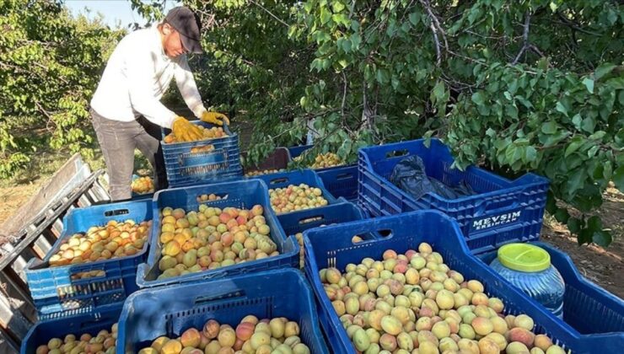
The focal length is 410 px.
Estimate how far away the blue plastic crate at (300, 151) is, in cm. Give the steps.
Edge pixels: (289, 153), (313, 146)
True size ≈ 29.1 cm
Apparent size = √((313 - 289)² + (153 - 146)²) = 25 px
Distance from the camera = focal length × true size / apparent size = 410 × 29.1 / 25 = 477.2 cm
